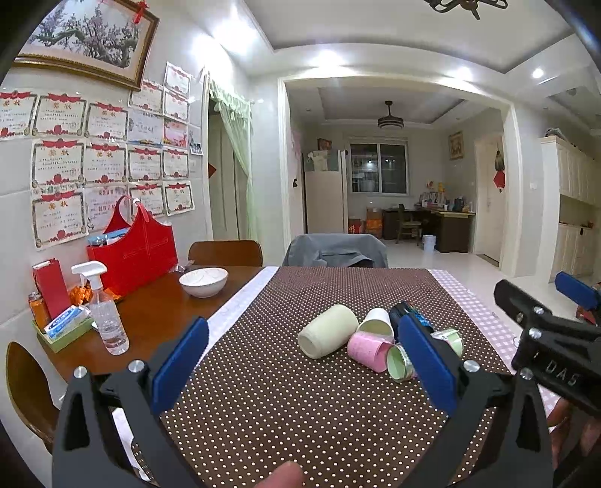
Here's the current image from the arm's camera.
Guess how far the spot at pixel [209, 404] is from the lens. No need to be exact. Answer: 29 centimeters
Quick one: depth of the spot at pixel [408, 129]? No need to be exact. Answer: 432 centimeters
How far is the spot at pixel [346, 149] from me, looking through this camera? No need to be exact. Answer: 475 centimeters
